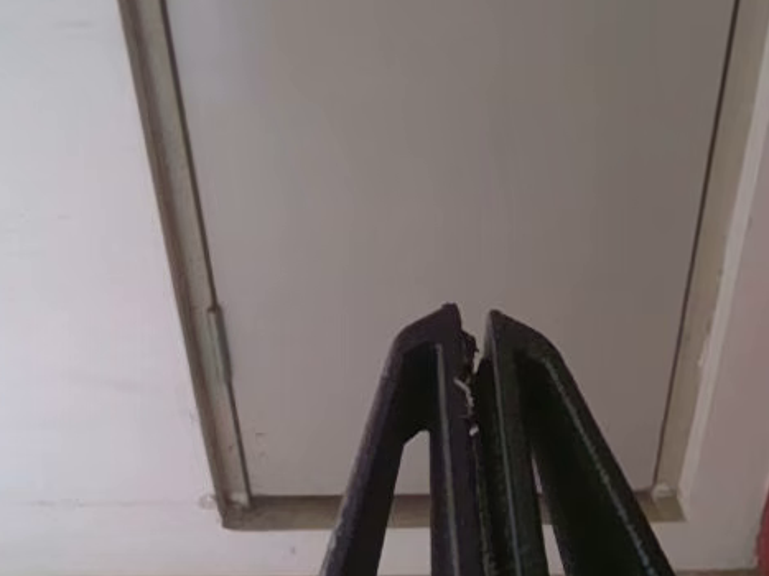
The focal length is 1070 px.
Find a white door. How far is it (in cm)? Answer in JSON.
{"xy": [438, 117], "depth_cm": 100.1}
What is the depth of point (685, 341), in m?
1.164
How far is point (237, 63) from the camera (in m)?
0.970
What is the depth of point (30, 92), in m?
0.967
